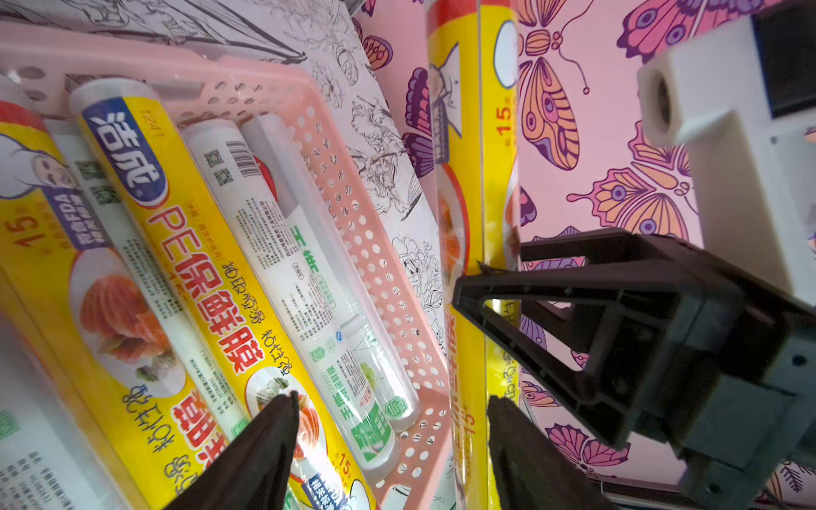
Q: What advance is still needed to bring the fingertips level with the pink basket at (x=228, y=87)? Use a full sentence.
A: For the fingertips to be even with the pink basket at (x=228, y=87), the arm must advance 160 millimetres.
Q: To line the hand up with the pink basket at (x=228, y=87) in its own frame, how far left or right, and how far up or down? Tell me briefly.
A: Go 114 millimetres to the left and 93 millimetres up.
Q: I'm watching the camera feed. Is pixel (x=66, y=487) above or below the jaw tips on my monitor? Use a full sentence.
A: In the image, pixel (x=66, y=487) is below the jaw tips.
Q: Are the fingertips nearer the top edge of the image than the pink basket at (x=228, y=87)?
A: No.
